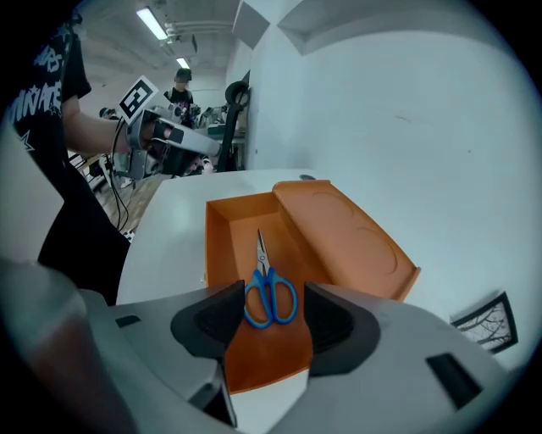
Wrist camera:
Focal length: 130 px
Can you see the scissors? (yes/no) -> yes
